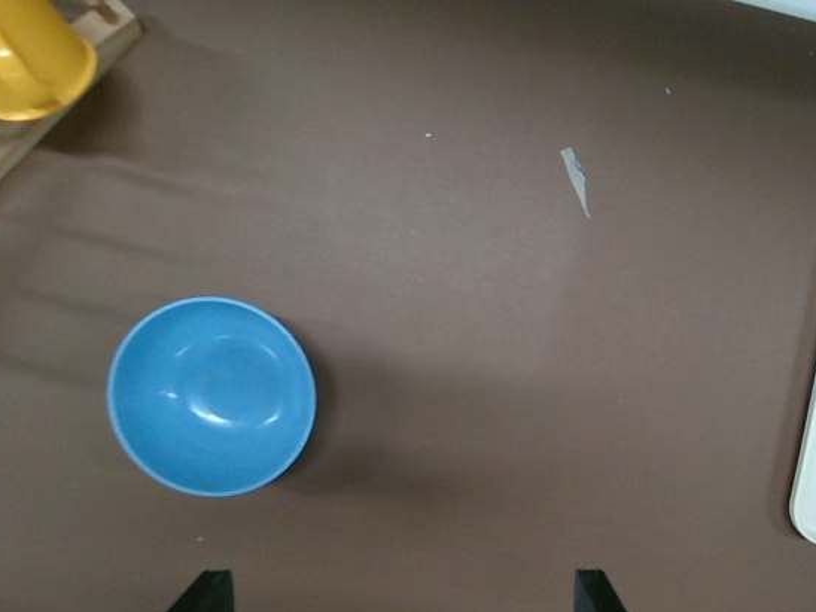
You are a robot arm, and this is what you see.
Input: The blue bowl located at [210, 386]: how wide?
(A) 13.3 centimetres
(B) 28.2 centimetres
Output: A
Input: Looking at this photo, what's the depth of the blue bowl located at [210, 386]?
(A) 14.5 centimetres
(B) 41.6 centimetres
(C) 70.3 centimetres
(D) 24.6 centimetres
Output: B
